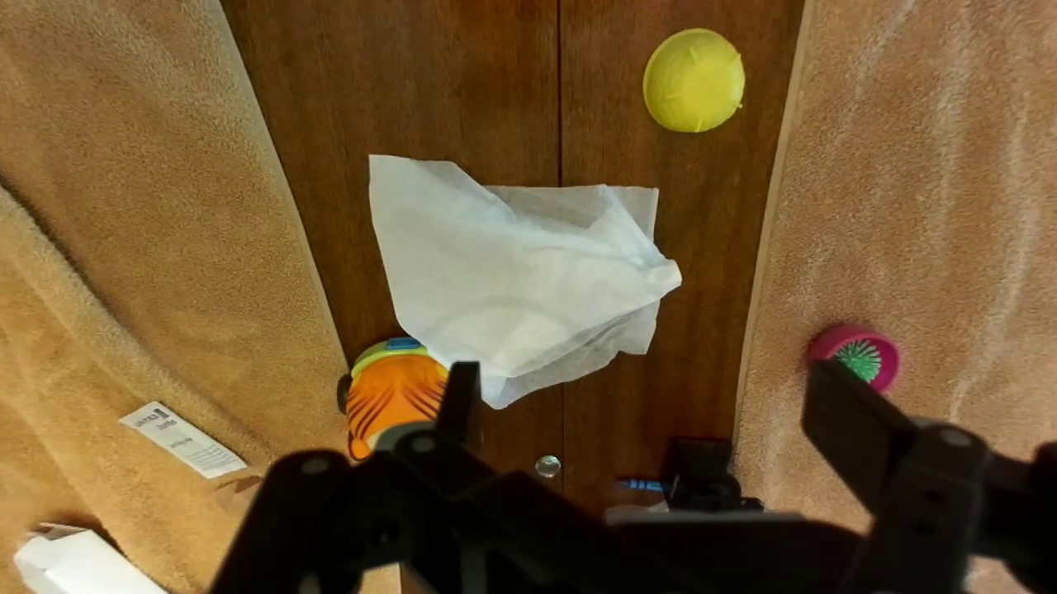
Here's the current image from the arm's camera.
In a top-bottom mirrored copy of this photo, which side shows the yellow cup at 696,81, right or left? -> Right
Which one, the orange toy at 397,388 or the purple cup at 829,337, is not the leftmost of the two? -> The purple cup
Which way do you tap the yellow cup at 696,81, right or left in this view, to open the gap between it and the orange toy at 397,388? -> Right
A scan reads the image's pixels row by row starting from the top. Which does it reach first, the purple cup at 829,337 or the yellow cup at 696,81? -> The yellow cup
